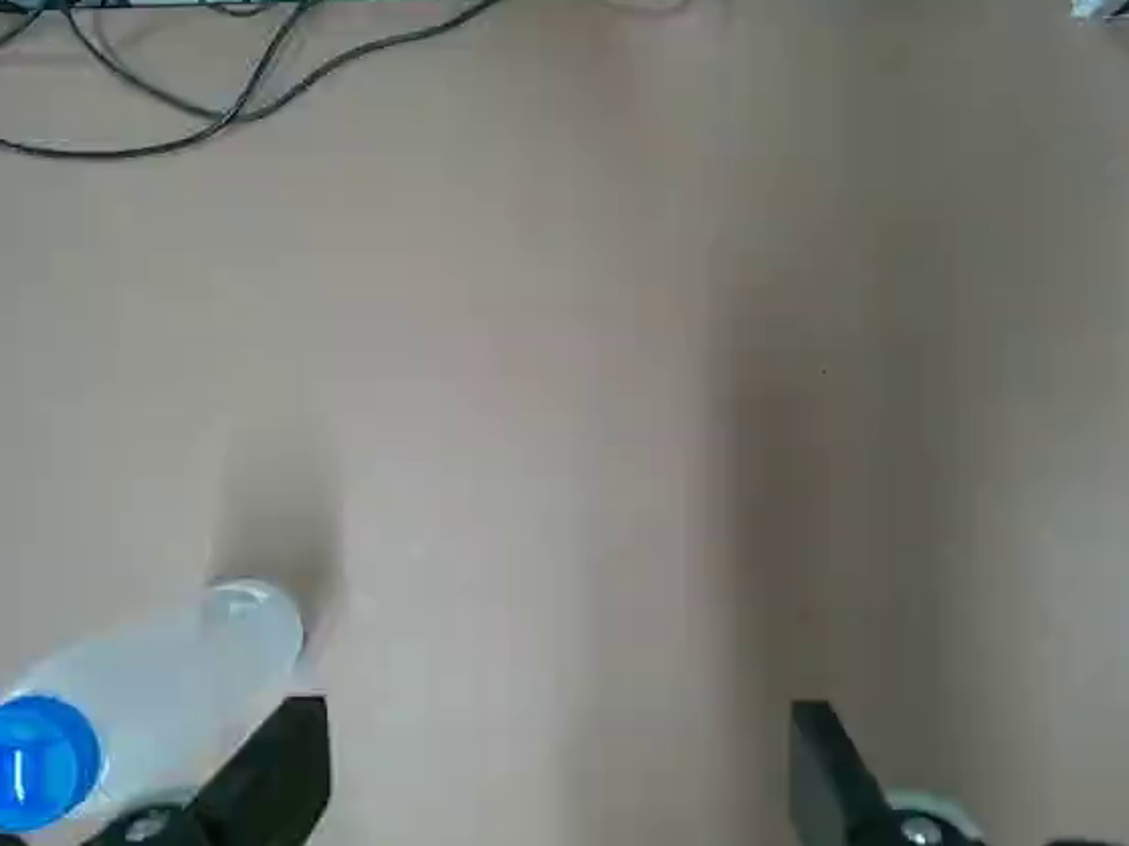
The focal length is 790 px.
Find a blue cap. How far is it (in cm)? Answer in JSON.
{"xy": [29, 758], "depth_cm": 36.9}
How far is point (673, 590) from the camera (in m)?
0.610
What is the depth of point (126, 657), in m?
0.443
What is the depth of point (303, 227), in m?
0.598
